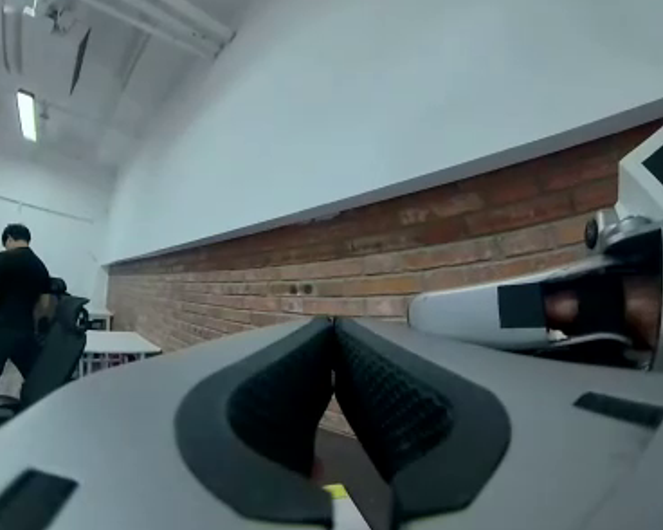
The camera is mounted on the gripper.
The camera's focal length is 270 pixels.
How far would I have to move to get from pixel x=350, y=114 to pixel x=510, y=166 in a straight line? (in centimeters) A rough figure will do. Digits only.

47

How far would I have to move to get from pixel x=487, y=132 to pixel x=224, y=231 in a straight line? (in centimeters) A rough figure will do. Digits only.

103

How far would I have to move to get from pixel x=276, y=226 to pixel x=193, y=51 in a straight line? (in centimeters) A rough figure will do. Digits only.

161

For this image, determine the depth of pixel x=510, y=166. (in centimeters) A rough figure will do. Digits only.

56

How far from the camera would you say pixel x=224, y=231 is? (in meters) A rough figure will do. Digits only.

1.12

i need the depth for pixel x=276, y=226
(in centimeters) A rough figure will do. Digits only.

102

